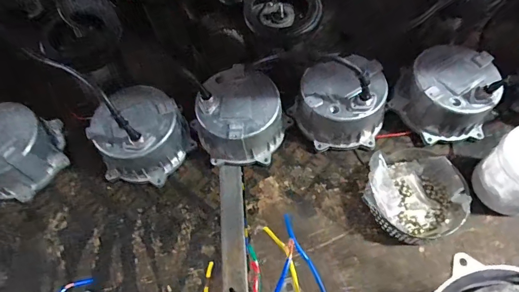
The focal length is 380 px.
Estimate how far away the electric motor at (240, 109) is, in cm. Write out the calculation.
Edge pixels: (240, 64), (240, 165)
Actual size ≈ 16.4 cm
Apparent size = 165 - 64 = 101 px
Distance from the camera = focal length · actual size / apparent size = 380 · 16.4 / 101 = 61.7 cm
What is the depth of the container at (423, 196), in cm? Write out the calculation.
Edge pixels: (361, 197), (472, 197)
Actual size ≈ 16.1 cm
Apparent size = 472 - 361 = 111 px
Distance from the camera = focal length · actual size / apparent size = 380 · 16.1 / 111 = 55.1 cm
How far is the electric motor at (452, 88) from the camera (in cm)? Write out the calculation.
Edge pixels: (392, 95), (503, 94)
Actual size ≈ 17.8 cm
Apparent size = √((503 - 392)² + (95 - 94)²) = 111 px
Distance from the camera = focal length · actual size / apparent size = 380 · 17.8 / 111 = 60.9 cm
